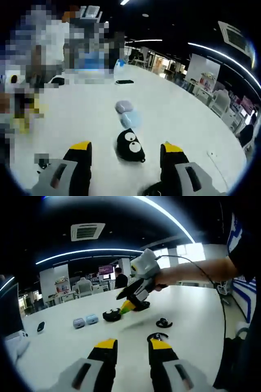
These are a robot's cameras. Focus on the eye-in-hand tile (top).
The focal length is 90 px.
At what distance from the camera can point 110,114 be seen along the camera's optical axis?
0.811 feet

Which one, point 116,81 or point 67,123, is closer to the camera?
point 67,123

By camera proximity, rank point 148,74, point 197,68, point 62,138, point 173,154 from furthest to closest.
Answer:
point 197,68 > point 148,74 > point 62,138 > point 173,154

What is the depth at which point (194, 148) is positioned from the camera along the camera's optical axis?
172 millimetres

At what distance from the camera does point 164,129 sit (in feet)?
0.765

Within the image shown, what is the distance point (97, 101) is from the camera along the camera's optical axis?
289mm

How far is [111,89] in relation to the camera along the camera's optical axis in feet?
1.296

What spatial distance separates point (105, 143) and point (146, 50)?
605.8 cm

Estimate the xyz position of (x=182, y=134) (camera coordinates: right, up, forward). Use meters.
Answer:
(0.177, -0.100, 0.220)

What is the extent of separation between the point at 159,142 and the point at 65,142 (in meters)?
0.218

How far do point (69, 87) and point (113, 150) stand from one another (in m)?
0.359

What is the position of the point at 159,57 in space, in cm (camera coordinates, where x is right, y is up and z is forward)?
(215.3, 304.1, 488.1)

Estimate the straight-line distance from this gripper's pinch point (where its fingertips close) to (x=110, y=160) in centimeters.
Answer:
6.7

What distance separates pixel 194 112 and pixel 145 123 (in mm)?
339

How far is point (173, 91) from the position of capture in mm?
589

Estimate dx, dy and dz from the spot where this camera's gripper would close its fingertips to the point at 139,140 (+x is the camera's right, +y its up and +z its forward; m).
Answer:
(0.016, -0.032, 0.059)

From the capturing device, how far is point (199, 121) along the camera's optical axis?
12.04 inches

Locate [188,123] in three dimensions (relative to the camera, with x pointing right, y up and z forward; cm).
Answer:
(24.4, -8.1, 27.7)

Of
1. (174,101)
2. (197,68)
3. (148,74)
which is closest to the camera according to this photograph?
(174,101)

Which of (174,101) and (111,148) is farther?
(174,101)

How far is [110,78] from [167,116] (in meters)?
0.412

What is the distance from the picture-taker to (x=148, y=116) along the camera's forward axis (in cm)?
27.6

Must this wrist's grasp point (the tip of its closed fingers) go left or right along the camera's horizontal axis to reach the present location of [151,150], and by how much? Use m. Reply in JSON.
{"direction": "right", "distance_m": 0.044}

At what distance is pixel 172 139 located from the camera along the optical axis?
0.661ft

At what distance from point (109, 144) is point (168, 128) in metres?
0.182

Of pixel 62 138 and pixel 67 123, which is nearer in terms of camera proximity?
pixel 62 138

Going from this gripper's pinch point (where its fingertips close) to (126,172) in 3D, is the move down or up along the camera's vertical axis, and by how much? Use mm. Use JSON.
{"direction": "down", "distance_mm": 68}
